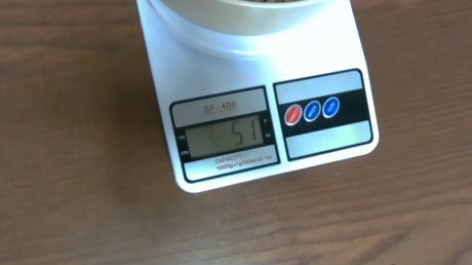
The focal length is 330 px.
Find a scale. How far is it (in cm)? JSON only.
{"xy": [266, 101], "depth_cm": 23.0}
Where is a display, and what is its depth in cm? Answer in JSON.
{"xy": [227, 136], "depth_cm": 22.6}
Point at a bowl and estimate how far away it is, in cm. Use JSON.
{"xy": [227, 15], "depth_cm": 16.4}
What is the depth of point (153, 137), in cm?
23.9
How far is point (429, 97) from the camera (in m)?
0.27
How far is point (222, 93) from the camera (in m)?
0.23
